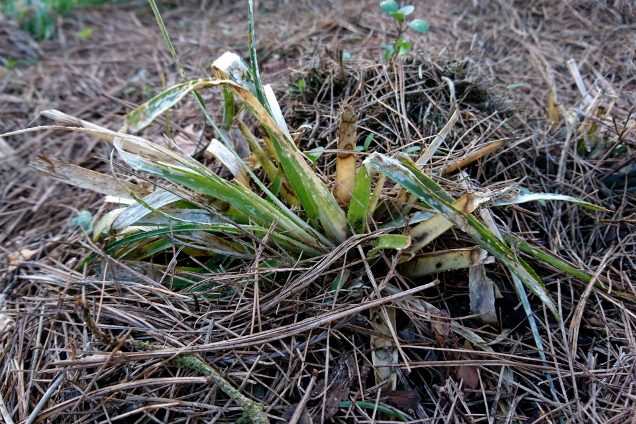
please estimate depth for the point at (294, 364)
Answer:
34.2 cm
How far does the camera sit from the point at (599, 346)?
Answer:
37.3 cm
How far from the camera would you say the green leaf at pixel (459, 219) is?
Answer:
31.6 cm
Check whether the distance from the camera to the pale dried leaf fragment at pixel (85, 177) is below 20 cm.
Answer:
no
